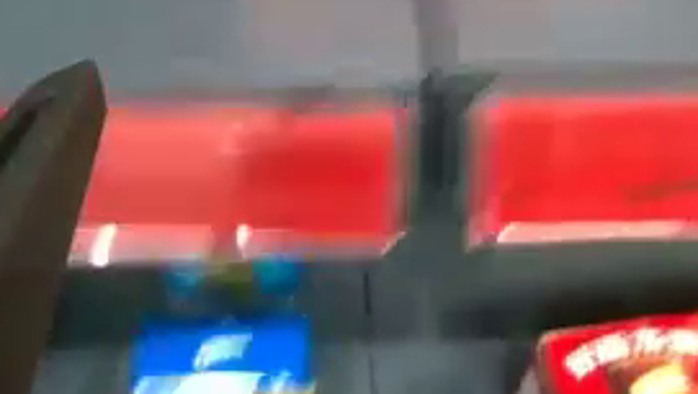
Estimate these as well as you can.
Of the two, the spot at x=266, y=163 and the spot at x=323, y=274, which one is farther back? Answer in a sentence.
Between the spot at x=266, y=163 and the spot at x=323, y=274, the greater distance from the camera belongs to the spot at x=323, y=274.

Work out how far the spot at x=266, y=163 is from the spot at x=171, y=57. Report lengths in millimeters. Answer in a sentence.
A straight line from the spot at x=266, y=163 to the spot at x=171, y=57 would be 36 millimetres long.

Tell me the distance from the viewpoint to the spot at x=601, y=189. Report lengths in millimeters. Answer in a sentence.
The spot at x=601, y=189 appears at a camera distance of 221 millimetres.

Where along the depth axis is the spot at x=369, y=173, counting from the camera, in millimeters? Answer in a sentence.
The spot at x=369, y=173 appears at a camera distance of 212 millimetres.

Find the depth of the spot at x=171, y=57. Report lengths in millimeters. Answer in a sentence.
The z-distance from the camera to the spot at x=171, y=57 is 211 millimetres.

